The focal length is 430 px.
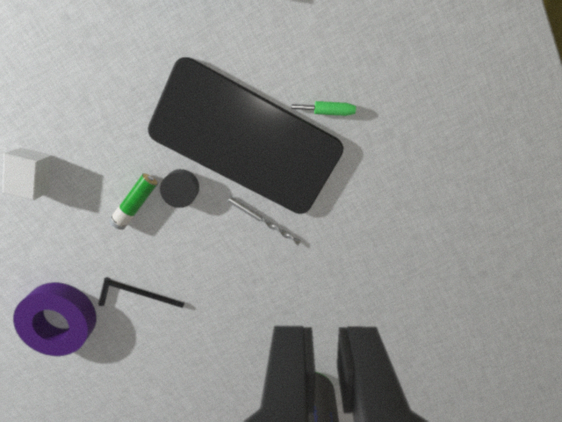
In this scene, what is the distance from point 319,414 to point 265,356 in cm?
7.4

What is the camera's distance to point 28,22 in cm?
31.1

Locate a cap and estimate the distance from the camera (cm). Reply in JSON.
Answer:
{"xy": [179, 188], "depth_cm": 33.7}

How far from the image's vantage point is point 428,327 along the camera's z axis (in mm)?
392

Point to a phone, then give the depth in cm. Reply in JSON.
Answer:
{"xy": [243, 136], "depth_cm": 32.8}

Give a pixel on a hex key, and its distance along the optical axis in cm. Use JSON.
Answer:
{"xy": [136, 291], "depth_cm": 37.8}

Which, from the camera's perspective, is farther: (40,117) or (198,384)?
(198,384)

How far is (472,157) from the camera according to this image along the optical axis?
0.339 m

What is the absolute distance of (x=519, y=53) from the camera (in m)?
0.313

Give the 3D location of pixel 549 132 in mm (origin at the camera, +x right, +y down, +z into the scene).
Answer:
(207, -61, 331)

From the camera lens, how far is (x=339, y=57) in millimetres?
315

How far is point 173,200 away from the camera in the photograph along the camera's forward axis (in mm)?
340

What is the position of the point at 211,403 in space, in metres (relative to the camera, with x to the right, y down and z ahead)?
(-0.069, 0.190, 0.424)

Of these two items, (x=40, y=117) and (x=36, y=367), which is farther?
(x=36, y=367)

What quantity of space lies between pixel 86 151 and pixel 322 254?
21.1 centimetres

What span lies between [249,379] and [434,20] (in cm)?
34.7

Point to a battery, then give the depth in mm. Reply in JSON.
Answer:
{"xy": [133, 201], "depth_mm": 340}

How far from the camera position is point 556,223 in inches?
14.02

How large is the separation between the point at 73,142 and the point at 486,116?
322mm

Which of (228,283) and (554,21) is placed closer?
(228,283)

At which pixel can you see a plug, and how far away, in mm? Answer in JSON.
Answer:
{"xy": [328, 108], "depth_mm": 318}

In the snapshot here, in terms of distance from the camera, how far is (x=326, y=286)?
379 mm
